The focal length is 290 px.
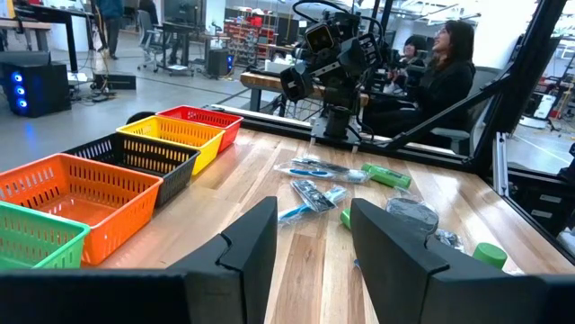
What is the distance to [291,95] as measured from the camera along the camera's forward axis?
22.38 inches

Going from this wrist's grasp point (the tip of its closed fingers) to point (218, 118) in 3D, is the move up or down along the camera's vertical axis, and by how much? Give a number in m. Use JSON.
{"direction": "up", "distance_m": 0.126}

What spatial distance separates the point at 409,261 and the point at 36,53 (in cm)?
417.8

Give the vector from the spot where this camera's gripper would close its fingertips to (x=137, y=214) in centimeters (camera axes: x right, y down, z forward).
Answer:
(-18.2, 3.7, 22.0)

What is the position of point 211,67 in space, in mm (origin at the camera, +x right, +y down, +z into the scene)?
(-1125, -1399, 4201)

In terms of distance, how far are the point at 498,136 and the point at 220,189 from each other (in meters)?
0.653

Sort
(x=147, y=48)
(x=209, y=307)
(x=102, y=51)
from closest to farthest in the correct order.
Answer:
(x=209, y=307)
(x=102, y=51)
(x=147, y=48)

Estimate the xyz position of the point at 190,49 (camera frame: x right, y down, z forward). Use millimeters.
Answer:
(-1471, -1698, 4291)

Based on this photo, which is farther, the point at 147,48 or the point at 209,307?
the point at 147,48

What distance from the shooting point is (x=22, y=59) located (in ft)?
9.468

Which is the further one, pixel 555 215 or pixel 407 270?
pixel 555 215

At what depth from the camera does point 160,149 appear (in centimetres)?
46.7

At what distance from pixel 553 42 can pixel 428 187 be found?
1.266 feet

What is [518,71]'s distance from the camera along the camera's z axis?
62.2 centimetres

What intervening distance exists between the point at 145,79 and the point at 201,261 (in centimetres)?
530.0

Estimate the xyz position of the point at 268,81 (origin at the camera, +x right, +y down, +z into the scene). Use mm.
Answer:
(-127, -497, 1740)

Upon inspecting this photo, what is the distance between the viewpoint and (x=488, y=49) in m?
2.910

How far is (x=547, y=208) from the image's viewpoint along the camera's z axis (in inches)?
28.89

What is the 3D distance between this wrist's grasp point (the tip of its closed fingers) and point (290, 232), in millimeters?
291

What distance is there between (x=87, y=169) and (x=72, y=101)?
13.282 feet

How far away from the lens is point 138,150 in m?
0.474

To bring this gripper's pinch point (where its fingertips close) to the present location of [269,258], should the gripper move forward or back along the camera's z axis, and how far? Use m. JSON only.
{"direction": "back", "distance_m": 0.023}

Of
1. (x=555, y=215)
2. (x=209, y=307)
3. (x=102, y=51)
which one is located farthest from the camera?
(x=102, y=51)

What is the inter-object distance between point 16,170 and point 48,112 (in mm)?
3612

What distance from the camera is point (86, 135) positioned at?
2734mm

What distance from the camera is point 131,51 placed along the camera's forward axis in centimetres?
447.0

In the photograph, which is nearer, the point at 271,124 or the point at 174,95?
the point at 271,124
